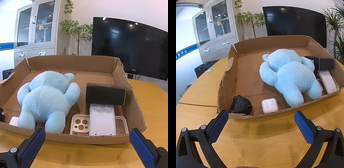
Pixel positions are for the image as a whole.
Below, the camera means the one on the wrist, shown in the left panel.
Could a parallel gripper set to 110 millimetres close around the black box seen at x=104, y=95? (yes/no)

Yes.

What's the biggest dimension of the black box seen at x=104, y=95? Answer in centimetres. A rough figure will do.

around 10 centimetres

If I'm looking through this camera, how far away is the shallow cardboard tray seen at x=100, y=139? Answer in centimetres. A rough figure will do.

Looks like 19 centimetres.

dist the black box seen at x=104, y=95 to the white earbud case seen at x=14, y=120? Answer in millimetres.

Roughly 262 millimetres in a straight line.

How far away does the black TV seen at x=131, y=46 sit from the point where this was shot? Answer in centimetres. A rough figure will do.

Its depth is about 109 centimetres.

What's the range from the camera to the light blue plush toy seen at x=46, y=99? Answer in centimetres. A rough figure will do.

22 centimetres or so.

